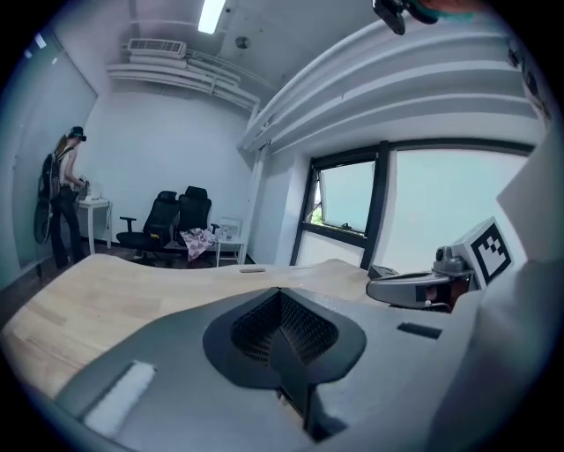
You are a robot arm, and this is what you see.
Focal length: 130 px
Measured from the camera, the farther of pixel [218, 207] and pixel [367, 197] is pixel [218, 207].
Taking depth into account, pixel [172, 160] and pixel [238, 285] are 8 feet apart.
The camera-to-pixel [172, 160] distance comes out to 5 feet.
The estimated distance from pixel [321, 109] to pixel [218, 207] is 7 feet.
